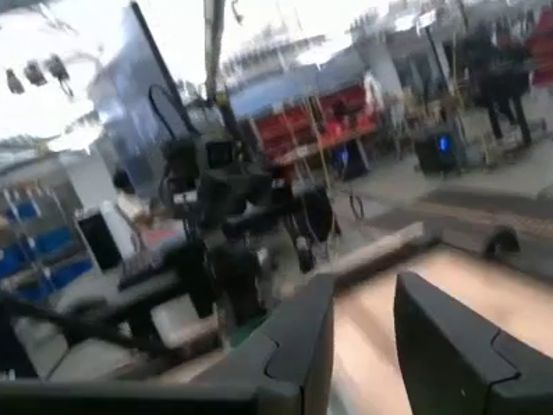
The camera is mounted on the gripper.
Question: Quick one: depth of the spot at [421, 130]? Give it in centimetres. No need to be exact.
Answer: The spot at [421, 130] sits about 575 cm away.

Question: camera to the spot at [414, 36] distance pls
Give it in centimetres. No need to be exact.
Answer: Looks like 554 cm.

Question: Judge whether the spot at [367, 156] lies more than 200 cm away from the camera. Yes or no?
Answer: Yes

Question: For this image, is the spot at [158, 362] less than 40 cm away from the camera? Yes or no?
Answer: No

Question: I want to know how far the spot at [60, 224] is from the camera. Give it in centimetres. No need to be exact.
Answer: 532 cm, roughly.

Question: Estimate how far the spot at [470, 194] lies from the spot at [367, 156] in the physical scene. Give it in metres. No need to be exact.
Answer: I get 1.50 m.

